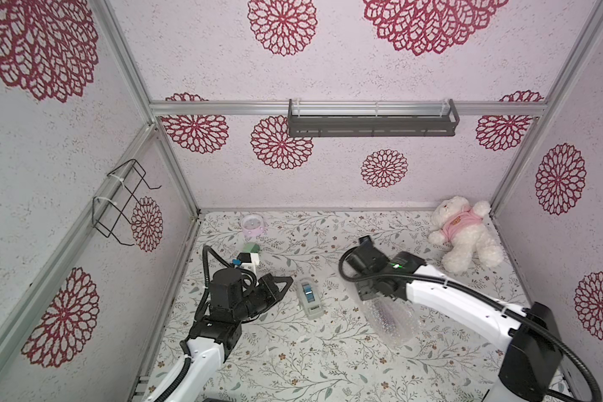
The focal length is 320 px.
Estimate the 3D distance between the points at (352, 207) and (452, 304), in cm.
80.1
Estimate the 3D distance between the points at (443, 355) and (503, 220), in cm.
65.9
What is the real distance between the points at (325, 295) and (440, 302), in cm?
51.4
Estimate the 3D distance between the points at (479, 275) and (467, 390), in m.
0.383
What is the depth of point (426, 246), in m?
1.126
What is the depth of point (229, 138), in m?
1.042
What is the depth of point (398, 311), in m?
0.921
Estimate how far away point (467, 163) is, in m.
1.126
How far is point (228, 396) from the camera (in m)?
0.814
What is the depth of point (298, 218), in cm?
121.3
